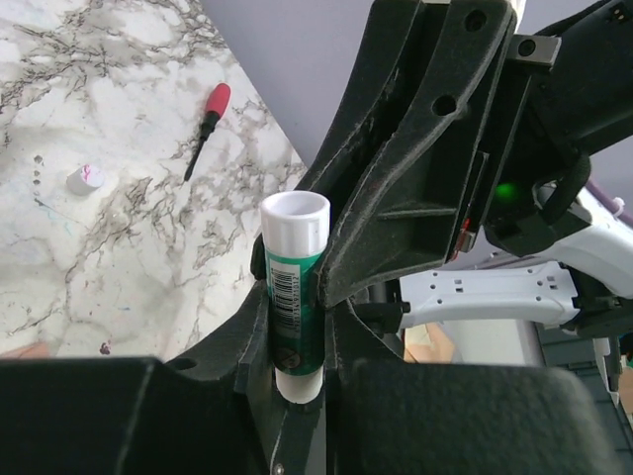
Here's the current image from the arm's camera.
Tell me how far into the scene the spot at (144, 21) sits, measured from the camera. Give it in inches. 17.4 inches.
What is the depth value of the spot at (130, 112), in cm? 38.8 centimetres.
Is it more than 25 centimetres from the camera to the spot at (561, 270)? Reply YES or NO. YES.
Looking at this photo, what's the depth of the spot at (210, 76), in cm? 52.0 centimetres.
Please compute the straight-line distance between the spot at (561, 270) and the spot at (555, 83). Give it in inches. 12.1 inches.
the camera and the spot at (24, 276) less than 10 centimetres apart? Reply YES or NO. NO.
